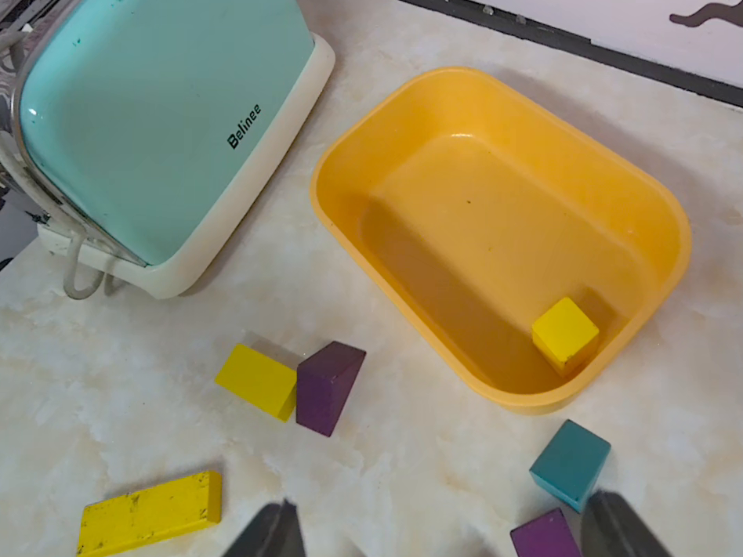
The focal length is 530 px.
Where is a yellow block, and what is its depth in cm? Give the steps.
Pixel: (170, 510)
Endpoints: (80, 536), (220, 495)
Span in the image = sqrt((220 - 80)^2 + (536 - 495)^2) = 146 px
True span ≈ 9.4 cm
Distance = focal length * true span / span in the image = 530 * 9.4 / 146 = 34.1 cm
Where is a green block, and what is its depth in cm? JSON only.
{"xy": [567, 468], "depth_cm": 28.7}
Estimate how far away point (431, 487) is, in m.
0.32
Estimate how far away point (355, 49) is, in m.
0.55
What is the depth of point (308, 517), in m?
0.33
